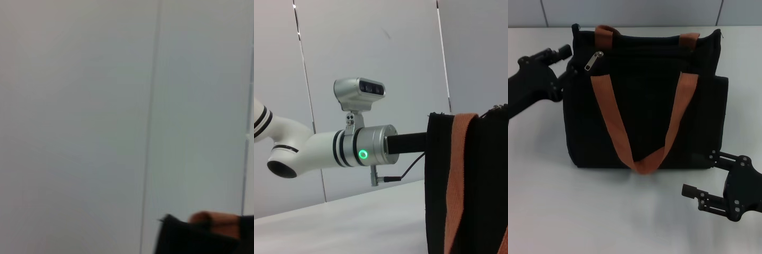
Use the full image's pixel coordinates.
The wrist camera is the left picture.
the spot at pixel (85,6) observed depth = 0.455 m
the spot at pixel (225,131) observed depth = 0.782 m
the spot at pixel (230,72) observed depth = 0.780 m
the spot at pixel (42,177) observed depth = 0.423 m
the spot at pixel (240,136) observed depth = 0.842 m
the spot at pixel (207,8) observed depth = 0.687 m
